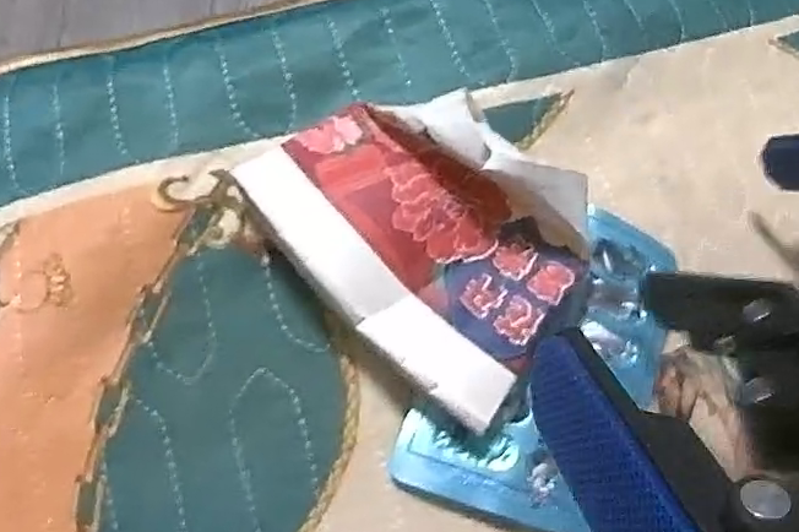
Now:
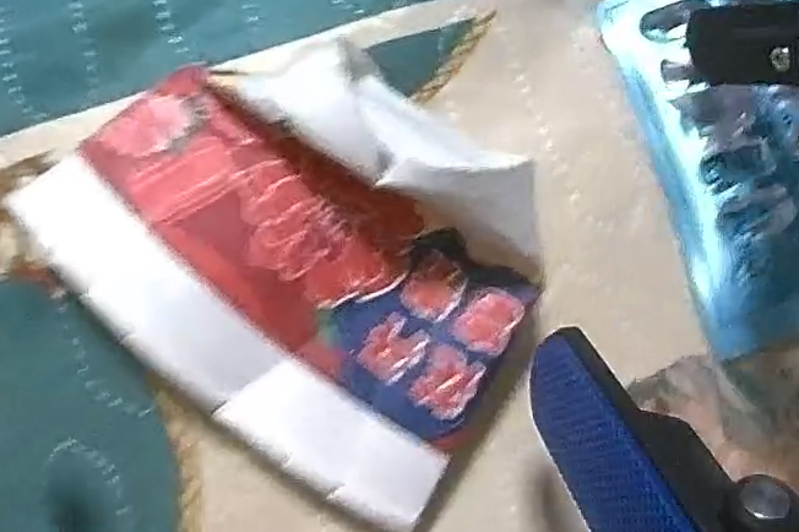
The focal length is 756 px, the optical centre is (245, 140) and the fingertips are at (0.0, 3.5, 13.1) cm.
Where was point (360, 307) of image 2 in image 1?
[464, 265]
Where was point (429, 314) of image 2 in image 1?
[510, 275]
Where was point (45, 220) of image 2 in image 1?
[269, 200]
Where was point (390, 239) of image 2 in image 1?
[487, 222]
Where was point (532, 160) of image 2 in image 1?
[588, 176]
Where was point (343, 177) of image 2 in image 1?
[459, 170]
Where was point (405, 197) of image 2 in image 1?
[499, 188]
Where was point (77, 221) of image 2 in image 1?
[292, 201]
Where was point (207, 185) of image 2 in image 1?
[369, 174]
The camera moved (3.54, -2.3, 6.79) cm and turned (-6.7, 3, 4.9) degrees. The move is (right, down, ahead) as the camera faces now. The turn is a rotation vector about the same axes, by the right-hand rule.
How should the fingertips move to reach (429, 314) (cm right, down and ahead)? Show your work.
Same point in image 1: (510, 275)
Lens distortion: large, but it mostly cancels out here
With the camera's turn undone = (510, 275) rotated by (6.7, -3, -4.9) degrees = (470, 163)
Parallax in y = 163 − 314 = -151 px
Pixels from centre = 163 − 140 = 23 px
Depth = (focal length × move down − pixels from centre × move ahead) / parallax = (756 × (-2.3) − 23 × 6.79) / (-151) = (-1738.8 − 156.17) / (-151) = -1894.97 / (-151) = 12.5 cm
Right of the camera ≈ 3.2 cm
Down from the camera ≈ 3.0 cm
Offset = (right, down, depth) − fingertips = (3.2, 3.0, 12.5) − (0.0, 3.5, 13.1) = (3.2, -0.5, -0.6) cm
Is that point where the fingertips would close? maybe
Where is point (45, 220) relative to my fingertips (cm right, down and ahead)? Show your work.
Same point in image 1: (269, 200)
Lens distortion: small
With the camera's turn undone = (269, 200) rotated by (6.7, -3, -4.9) degrees = (231, 111)
Parallax in x = 231 − 45 = 186 px
Pixels from centre = 231 − 245 = -14 px
Depth = (focal length × move right − pixels from centre × move ahead) / parallax = (756 × 3.54 − (-14) × 6.79) / 186 = (2676.24 − (-95.06)) / 186 = 2771.3 / 186 = 14.9 cm
Right of the camera = (x − centre x) × depth / focal length = (45 − 245) × 14.9 / 756 = -3.9 cm
Down from the camera = (y − centre y) × depth / focal length = (220 − 140) × 14.9 / 756 = 1.6 cm
Offset = (right, down, depth) − fingertips = (-3.9, 1.6, 14.9) − (0.0, 3.5, 13.1) = (-3.9, -1.9, 1.8) cm
Is that point where the fingertips would close? no
